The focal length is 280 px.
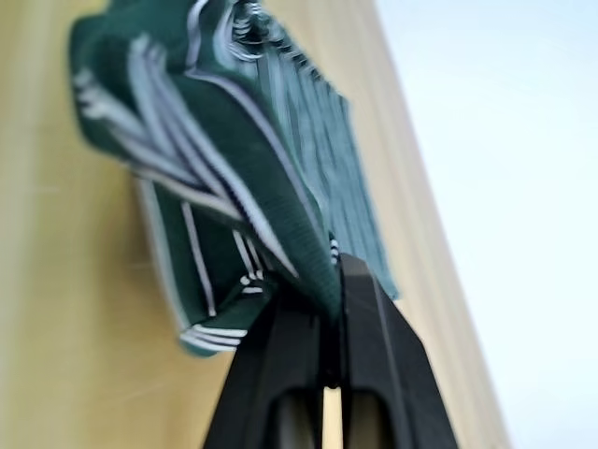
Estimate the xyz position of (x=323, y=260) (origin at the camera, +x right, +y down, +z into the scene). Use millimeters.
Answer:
(5, 5, 66)

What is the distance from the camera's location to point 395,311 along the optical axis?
6.4 cm

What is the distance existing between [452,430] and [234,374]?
4.2cm

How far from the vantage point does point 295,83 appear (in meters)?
0.295

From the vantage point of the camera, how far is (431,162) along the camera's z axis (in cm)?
71.9

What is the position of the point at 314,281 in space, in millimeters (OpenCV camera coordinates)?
(3, 10, 64)

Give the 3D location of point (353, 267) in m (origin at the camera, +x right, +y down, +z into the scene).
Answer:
(0.013, 0.007, 0.074)

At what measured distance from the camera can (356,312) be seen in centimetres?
6.1

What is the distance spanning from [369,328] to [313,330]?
1.2 centimetres

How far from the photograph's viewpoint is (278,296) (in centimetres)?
6.6

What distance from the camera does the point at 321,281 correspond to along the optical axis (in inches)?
2.55

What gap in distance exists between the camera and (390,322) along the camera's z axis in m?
0.061

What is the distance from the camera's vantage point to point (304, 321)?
6.1 centimetres

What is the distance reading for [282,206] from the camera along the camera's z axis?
6.7cm
